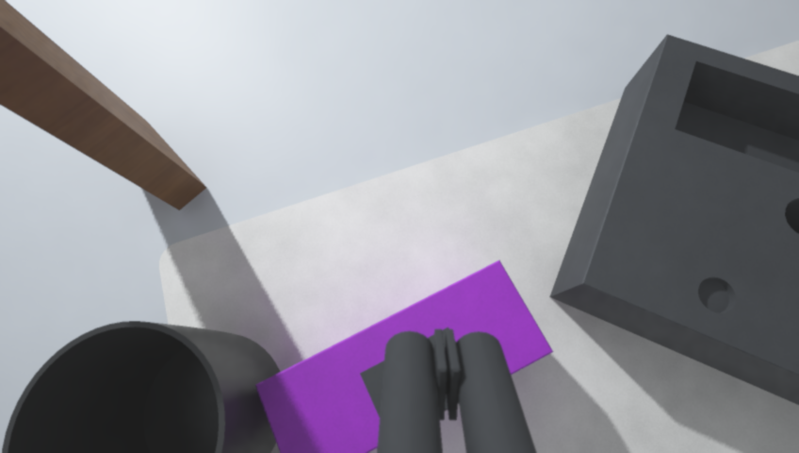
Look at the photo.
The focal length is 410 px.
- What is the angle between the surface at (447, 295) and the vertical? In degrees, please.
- 90°.
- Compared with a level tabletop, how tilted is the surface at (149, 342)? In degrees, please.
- 89°.
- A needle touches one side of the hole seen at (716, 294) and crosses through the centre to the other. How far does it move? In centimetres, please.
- 1.6 cm.
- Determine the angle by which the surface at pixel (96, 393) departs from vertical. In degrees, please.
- 1°.
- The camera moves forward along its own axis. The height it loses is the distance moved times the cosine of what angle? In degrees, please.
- 17°.
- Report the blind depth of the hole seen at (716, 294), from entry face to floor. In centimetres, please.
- 0.4 cm.
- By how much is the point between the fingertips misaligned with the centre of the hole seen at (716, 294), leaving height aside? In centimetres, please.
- 12.8 cm.
